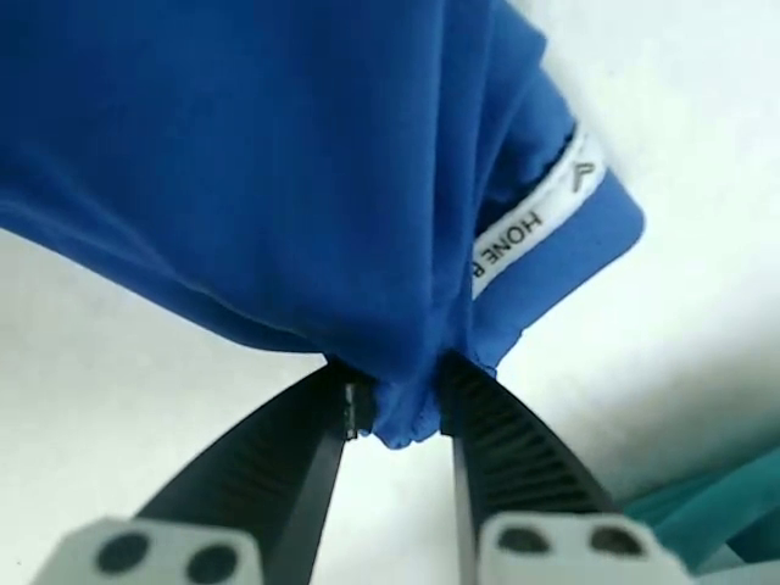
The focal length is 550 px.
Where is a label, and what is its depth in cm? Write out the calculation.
Location: (524, 233)
Endpoints: (471, 287), (597, 145)
Span in the image = sqrt((597 - 471)**2 + (287 - 145)**2) = 190 px
Real span ~ 3.7 cm
Distance = focal length * real span / span in the image = 550 * 3.7 / 190 = 10.7 cm
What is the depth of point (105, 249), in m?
0.122
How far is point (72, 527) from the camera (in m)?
0.157
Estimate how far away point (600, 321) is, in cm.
13.1
